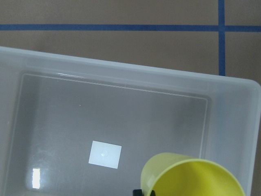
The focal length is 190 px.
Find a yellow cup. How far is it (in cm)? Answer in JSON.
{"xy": [191, 177], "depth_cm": 21.4}
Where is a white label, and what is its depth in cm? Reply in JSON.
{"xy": [105, 154], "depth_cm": 28.7}
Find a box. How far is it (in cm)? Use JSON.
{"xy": [122, 68], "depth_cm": 19.6}
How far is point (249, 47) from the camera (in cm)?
29.2
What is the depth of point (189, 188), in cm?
21.6
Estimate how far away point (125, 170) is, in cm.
28.6
